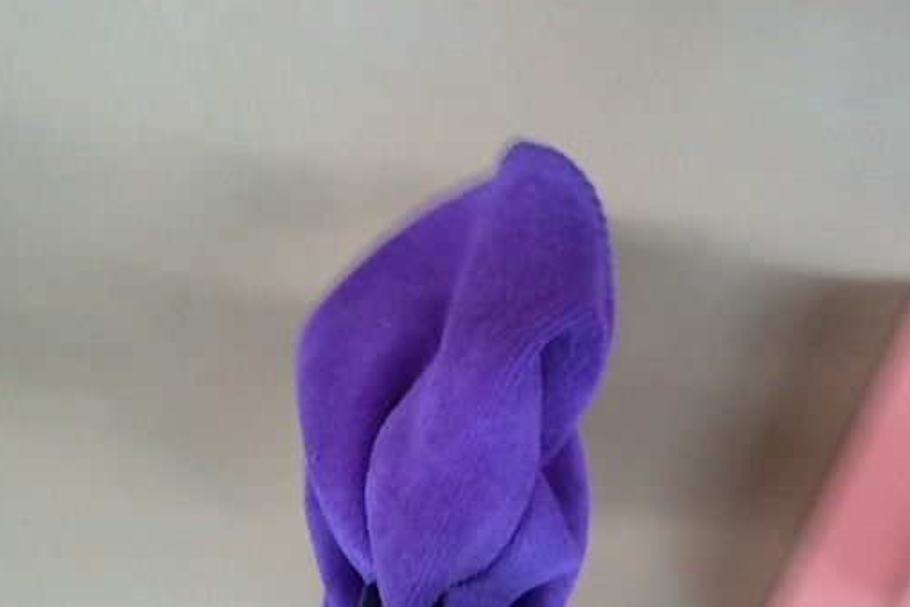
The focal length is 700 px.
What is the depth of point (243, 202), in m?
0.353
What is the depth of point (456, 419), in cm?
13.2
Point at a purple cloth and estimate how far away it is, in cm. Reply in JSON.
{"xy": [451, 363], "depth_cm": 13.8}
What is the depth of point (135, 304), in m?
0.374
